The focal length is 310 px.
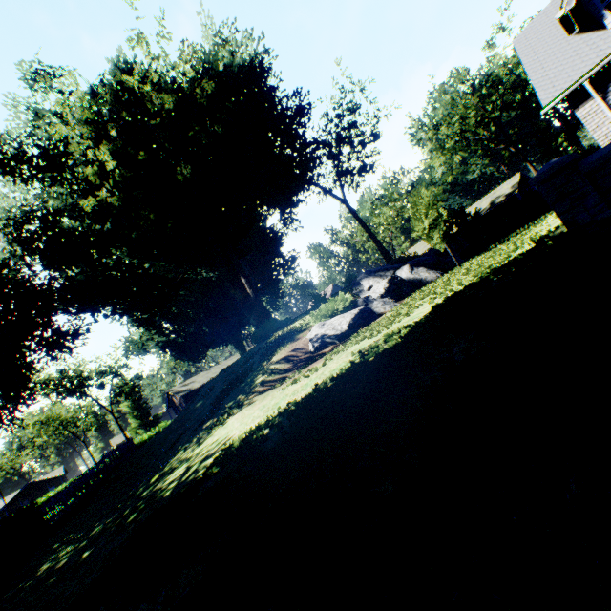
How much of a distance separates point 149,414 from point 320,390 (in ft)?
232

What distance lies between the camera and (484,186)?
256ft

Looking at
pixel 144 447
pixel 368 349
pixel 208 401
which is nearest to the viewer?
pixel 368 349

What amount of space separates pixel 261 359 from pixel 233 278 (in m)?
17.4

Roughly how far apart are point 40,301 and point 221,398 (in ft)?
70.9

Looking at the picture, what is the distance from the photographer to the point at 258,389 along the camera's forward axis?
11.2 metres

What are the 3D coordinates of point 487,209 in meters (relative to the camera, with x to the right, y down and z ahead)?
(23.37, -12.33, 39.25)

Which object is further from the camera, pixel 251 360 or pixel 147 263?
pixel 147 263

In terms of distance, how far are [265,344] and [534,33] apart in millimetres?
20518

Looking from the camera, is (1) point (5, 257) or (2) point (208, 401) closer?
(2) point (208, 401)

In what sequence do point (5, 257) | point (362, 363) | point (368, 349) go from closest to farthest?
1. point (362, 363)
2. point (368, 349)
3. point (5, 257)

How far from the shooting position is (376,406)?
3.68 m

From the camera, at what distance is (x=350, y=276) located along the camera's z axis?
89.1 ft

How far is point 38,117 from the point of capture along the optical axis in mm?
25734

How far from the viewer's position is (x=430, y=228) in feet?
54.0

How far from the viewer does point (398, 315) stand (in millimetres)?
9406

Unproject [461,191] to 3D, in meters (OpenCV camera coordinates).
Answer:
(40.84, -29.85, 79.94)

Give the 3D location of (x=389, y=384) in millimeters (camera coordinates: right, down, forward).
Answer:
(1092, 1029, 3992)

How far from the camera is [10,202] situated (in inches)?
942

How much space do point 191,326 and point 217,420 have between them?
33.5 m

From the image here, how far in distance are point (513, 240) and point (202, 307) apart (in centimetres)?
4035

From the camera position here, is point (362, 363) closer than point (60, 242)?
Yes

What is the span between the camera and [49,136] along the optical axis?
79.9ft
